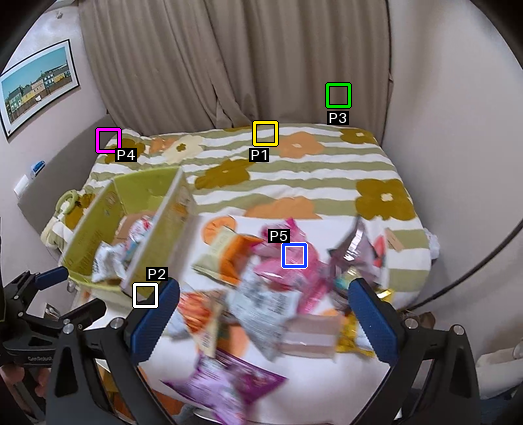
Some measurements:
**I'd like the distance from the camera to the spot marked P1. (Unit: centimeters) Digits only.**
111.5

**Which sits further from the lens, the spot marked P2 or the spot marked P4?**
spot marked P4

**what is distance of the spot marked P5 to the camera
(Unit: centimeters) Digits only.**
32.0

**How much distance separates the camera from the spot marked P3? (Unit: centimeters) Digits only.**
112.0

